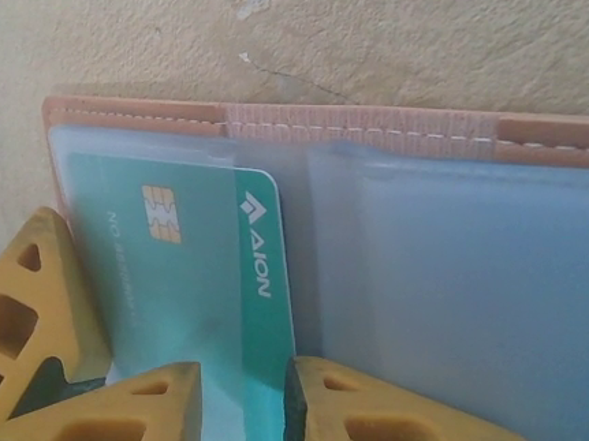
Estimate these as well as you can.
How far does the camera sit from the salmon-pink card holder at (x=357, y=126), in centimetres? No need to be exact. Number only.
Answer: 8
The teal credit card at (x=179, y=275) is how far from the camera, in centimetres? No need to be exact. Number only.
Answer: 10
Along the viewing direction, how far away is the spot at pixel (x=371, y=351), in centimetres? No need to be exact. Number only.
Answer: 9
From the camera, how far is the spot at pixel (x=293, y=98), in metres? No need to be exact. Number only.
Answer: 0.09
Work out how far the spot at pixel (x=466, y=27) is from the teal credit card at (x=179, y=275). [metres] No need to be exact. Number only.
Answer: 0.06
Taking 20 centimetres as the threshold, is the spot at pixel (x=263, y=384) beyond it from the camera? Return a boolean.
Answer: False
